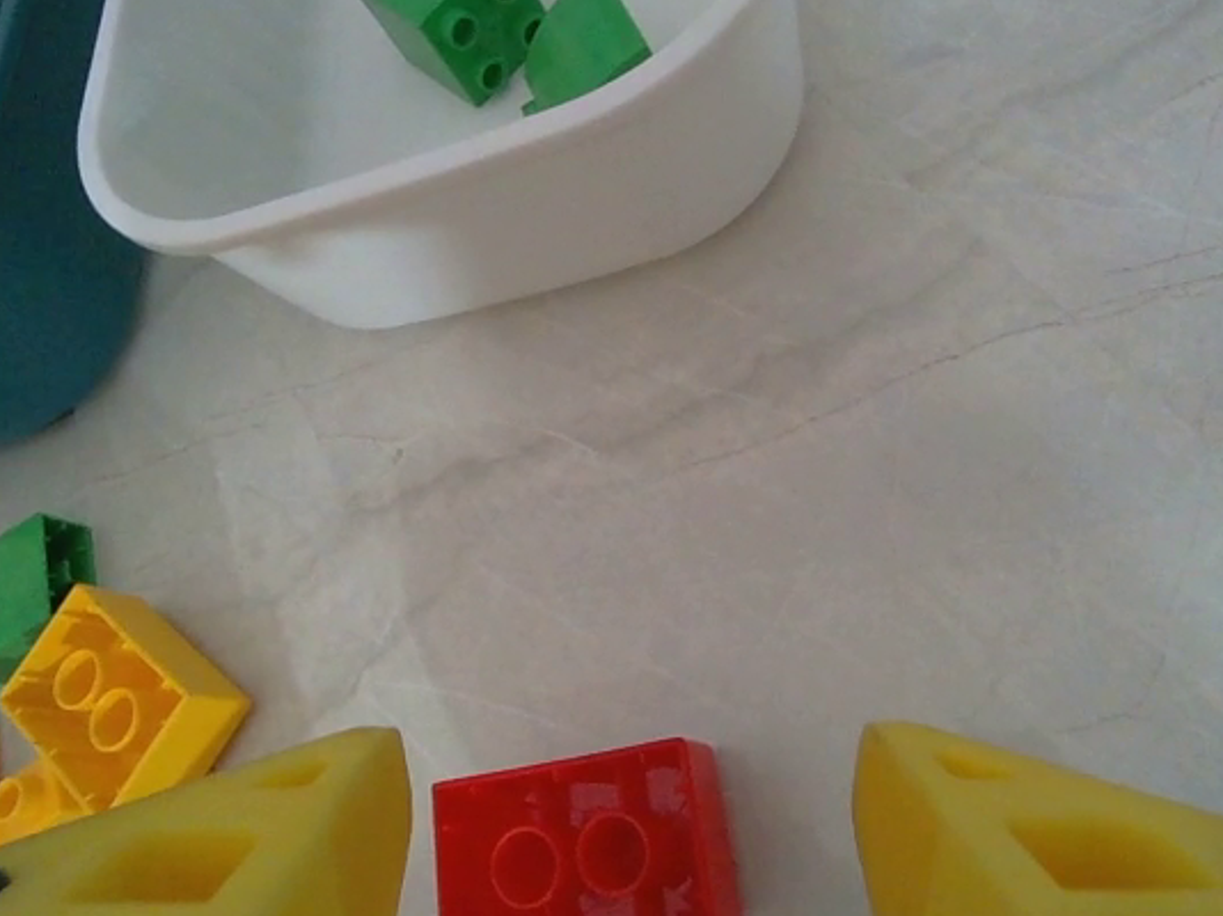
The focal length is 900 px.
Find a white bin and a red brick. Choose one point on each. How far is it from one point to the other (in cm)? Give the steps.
White bin: at (580, 223), depth ≈ 18.2 cm
Red brick: at (587, 857), depth ≈ 14.7 cm
Offset in the image plane ≈ 11.2 cm
Depth offset = 18.2 − 14.7 = 3.5 cm
Straight-line distance = √(offset in the image plane² + depth offset²) = √(11.2² + 3.5²) = 11.7 cm
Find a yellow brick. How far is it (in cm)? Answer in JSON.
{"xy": [122, 685], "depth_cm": 19.8}
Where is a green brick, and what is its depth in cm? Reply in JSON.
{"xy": [5, 598], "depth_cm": 22.5}
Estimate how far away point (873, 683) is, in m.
0.16
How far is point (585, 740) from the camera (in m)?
0.18
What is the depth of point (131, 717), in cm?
19.4
